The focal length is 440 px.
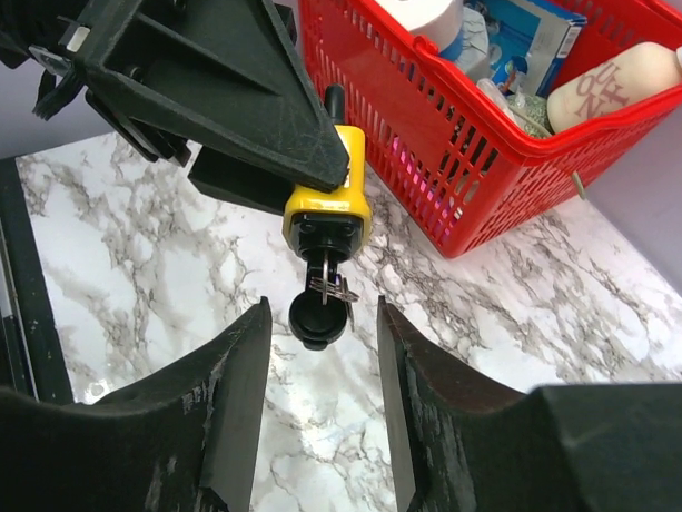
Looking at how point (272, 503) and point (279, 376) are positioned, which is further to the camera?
point (279, 376)

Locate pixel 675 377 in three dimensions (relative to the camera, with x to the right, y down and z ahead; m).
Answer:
(0.395, 0.144, 0.509)

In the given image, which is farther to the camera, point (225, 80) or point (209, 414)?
point (225, 80)

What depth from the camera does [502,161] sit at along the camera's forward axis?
379 mm

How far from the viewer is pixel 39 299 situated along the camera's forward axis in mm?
486

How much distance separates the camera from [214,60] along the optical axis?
0.138 m

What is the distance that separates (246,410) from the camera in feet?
0.361

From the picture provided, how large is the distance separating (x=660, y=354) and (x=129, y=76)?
62.3 cm

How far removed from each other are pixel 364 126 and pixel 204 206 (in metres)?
0.239

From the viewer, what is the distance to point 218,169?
19.6 cm

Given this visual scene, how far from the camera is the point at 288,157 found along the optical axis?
0.454 ft

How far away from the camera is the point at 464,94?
36.9 cm

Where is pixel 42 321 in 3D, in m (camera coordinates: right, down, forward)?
(-0.327, 0.071, 0.475)

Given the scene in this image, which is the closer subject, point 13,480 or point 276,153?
point 13,480

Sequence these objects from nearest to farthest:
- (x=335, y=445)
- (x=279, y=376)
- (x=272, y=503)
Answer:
(x=272, y=503), (x=335, y=445), (x=279, y=376)

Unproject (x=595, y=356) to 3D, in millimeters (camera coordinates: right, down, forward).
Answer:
(303, 120, 514)

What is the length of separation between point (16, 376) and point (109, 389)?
0.096 m

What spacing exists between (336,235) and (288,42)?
0.215 feet

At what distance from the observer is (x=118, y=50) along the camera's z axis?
0.428ft

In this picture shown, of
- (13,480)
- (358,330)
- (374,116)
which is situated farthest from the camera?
(374,116)

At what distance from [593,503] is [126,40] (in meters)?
0.155

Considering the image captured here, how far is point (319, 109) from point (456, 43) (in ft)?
1.450

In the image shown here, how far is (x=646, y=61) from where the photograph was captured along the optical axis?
0.454 meters
